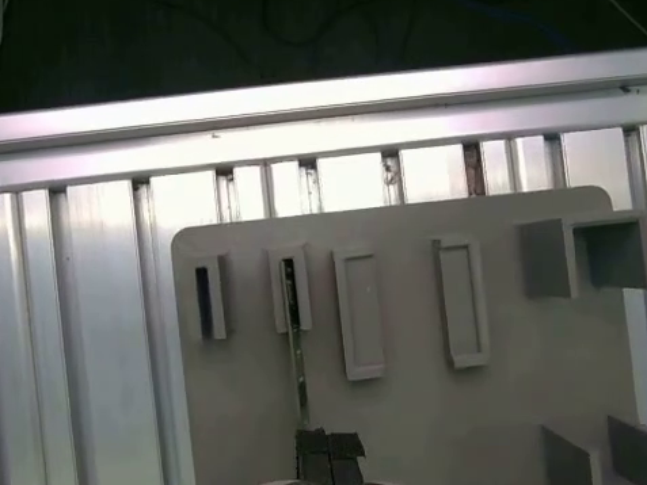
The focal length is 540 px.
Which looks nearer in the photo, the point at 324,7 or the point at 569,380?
the point at 569,380

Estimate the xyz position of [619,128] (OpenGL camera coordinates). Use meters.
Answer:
(0.144, 0.056, -0.270)

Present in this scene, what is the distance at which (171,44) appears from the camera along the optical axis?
1.074 meters

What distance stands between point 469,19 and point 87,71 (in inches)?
31.13

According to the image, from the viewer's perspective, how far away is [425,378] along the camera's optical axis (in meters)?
0.249

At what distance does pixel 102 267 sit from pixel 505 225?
190 millimetres

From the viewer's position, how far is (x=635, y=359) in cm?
26.6

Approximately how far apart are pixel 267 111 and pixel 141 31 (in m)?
0.957

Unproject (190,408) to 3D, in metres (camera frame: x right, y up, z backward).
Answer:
(-0.061, -0.076, -0.241)

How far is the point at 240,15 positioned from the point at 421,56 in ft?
1.240

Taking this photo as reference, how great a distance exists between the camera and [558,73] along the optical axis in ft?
0.882

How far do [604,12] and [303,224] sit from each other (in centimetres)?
118.7

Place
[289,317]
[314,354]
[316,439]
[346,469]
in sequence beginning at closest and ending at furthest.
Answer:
1. [346,469]
2. [316,439]
3. [289,317]
4. [314,354]

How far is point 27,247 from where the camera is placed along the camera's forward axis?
246 mm

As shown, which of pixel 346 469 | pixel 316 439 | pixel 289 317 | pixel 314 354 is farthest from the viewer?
pixel 314 354

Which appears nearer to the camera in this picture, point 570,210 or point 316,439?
point 316,439

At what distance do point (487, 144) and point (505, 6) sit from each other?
1.023m

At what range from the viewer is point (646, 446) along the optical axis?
0.232 m

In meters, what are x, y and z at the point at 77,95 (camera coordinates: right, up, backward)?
(-0.496, 0.298, -1.056)

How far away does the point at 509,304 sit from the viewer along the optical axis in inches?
10.01

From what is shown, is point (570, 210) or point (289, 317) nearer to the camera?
point (289, 317)

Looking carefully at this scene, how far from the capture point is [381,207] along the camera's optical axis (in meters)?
0.252

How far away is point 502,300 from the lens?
25.4 centimetres
